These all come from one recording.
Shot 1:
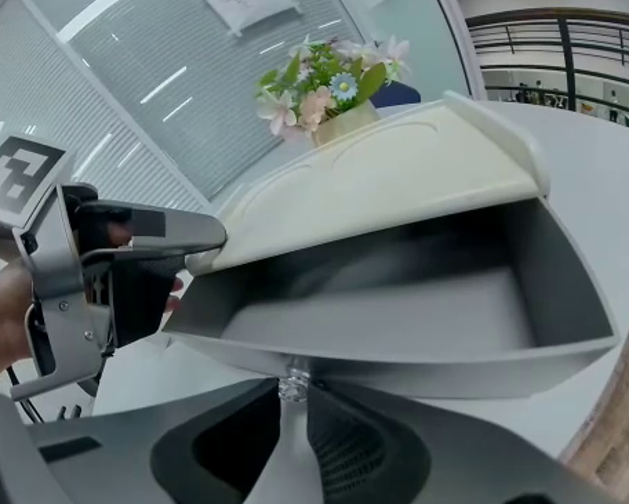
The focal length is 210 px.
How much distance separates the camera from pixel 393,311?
13.1 centimetres
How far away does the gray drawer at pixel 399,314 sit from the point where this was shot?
12.9 centimetres
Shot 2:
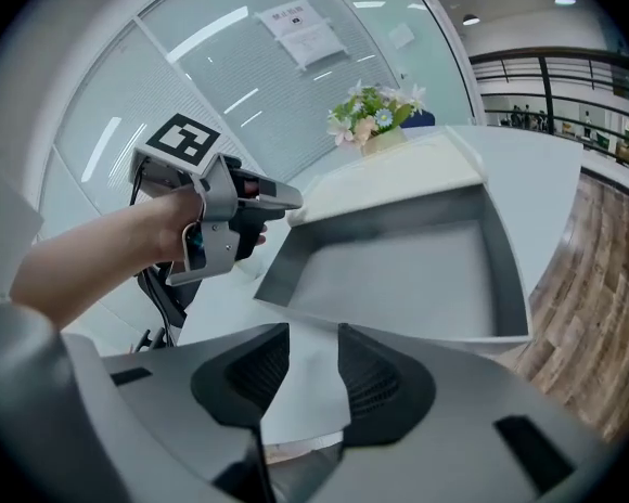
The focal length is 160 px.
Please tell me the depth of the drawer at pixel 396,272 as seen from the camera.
16.6 centimetres
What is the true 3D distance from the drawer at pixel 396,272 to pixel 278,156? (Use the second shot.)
92.9 centimetres
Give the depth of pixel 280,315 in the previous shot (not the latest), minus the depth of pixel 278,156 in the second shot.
-67.6 centimetres
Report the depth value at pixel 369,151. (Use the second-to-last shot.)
14.7 centimetres
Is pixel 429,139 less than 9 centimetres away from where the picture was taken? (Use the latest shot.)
no
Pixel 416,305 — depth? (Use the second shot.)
13.5 centimetres
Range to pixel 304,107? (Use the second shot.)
72.8 centimetres
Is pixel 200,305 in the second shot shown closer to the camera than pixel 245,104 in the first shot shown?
yes
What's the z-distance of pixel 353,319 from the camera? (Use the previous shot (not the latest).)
13.8 centimetres
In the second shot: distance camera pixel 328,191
24.2 centimetres
